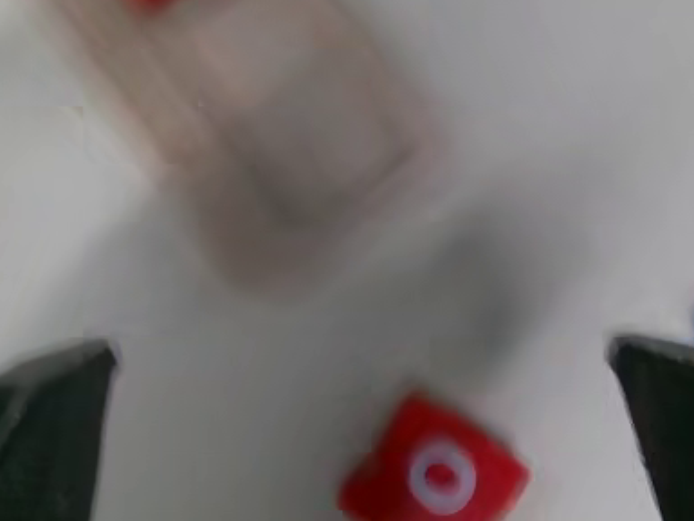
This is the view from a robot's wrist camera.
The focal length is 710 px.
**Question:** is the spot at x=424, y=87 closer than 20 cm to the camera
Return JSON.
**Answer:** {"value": true}

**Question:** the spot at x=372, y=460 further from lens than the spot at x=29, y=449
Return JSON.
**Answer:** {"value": true}

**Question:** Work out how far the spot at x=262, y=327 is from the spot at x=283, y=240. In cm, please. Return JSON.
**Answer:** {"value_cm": 2.0}

